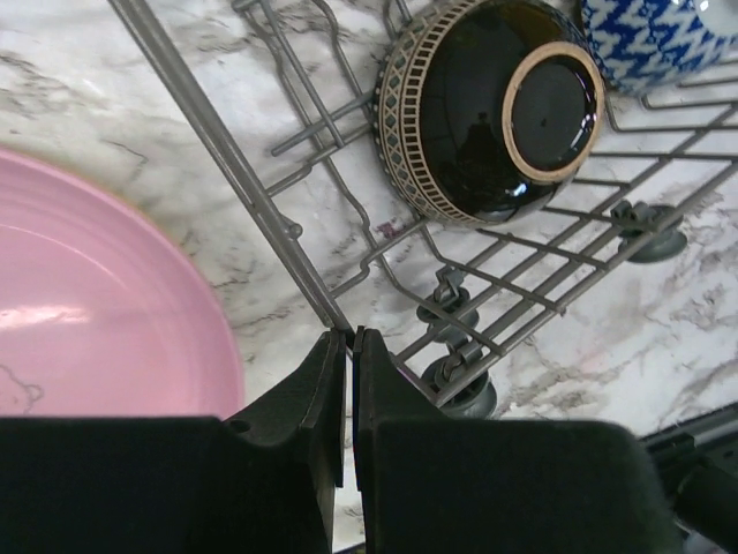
Find the distance between pixel column 377, row 83 and the camera. No need to be exact.
0.22 metres
How much distance lies between pixel column 209, row 22 and the brown bowl at column 484, row 110, point to point? No need to be exact.
0.12 metres
Please compute the straight-line distance between pixel column 182, row 180 and pixel column 29, row 398. No need to be exact.
0.11 metres
Which object, the brown bowl at column 484, row 110 or pixel column 623, row 146, has more distance to the camera?
Pixel column 623, row 146
I'm checking: pixel column 182, row 180 further than 0.43 metres from the camera?
No
how far away is pixel column 29, row 398 from the camera in this shot
No need to be exact.
0.18 metres
What's the camera's distance to pixel column 209, row 22? No need to be exact.
0.19 metres
